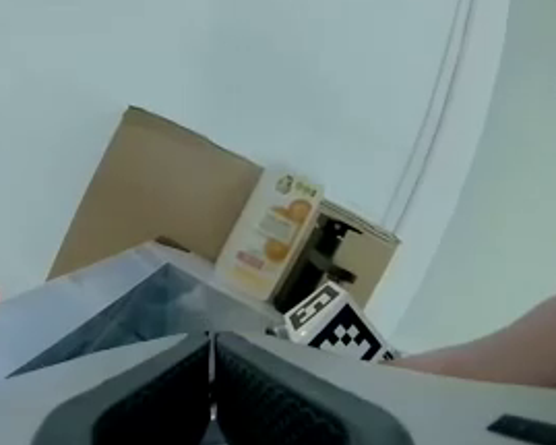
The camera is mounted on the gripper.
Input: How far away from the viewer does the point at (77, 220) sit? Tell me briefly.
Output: Roughly 55.9 centimetres from the viewpoint.
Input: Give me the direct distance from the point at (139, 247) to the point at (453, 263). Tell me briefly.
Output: I'd say 69.6 centimetres.
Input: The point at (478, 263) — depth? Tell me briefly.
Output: Approximately 74.3 centimetres.
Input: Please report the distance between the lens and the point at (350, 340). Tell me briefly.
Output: The point at (350, 340) sits about 26.1 centimetres away.
